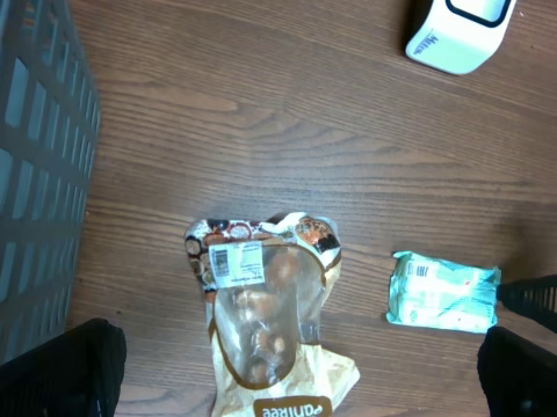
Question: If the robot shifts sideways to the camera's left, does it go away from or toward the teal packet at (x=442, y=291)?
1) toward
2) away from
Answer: 2) away from

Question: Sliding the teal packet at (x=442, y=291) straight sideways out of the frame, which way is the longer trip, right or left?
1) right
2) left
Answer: 2) left

